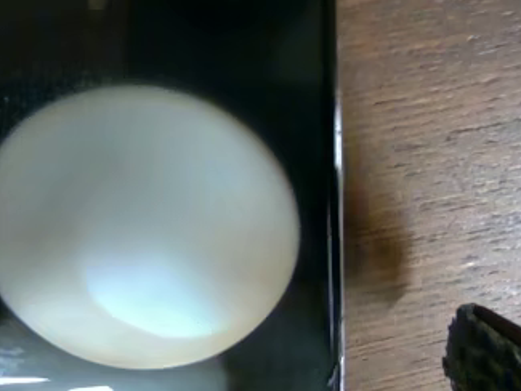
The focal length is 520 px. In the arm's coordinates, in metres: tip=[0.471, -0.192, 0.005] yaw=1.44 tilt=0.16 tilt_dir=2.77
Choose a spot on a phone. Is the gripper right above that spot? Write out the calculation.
Phone: pixel (194, 21)
Going straight down, the gripper lands at: (210, 329)
Error right in the image ≈ -0.002 m
Error up in the image ≈ 0.054 m
Image right, in the arm's axes = (cos(yaw), sin(yaw)) = (cos(1.44), sin(1.44)) = (0.130, 0.991)
Image up, in the arm's axes = (-sin(yaw), cos(yaw)) = (-0.991, 0.130)
Move = error right * image right + error up * image up = -0.002 * (0.130, 0.991) + 0.054 * (-0.991, 0.130) = (-0.054, 0.005) m
Target = tip + move = (0.471, -0.192) + (-0.054, 0.005) = (0.417, -0.187) m
Distance to move = sqrt((-0.054)^2 + 0.005^2) = 0.054 m
Lined up (within 0.02 m)? 0.054 >= 0.02, so no
